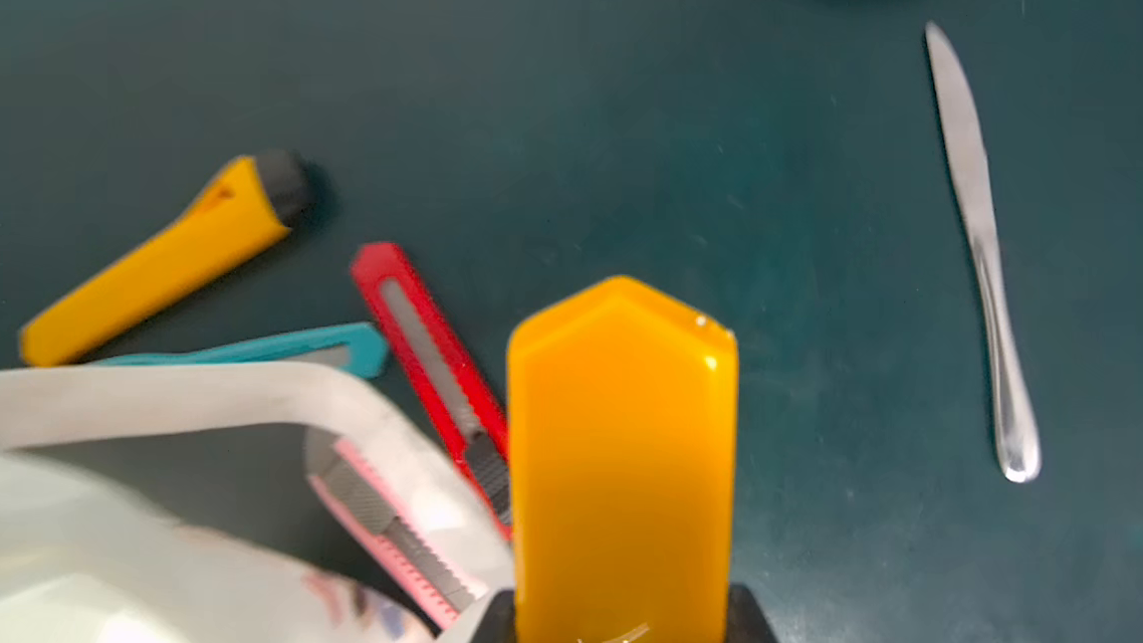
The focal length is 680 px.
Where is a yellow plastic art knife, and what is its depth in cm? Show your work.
Location: (620, 362)
Edges: (516, 569), (727, 569)
Size in pixels = 727 − 516 = 211 px
True size ≈ 2.5 cm
Depth = focal length × true size / size in pixels = 680 × 2.5 / 211 = 8.1 cm
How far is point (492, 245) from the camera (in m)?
0.320
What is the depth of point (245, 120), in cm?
34.1
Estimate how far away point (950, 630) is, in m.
0.281
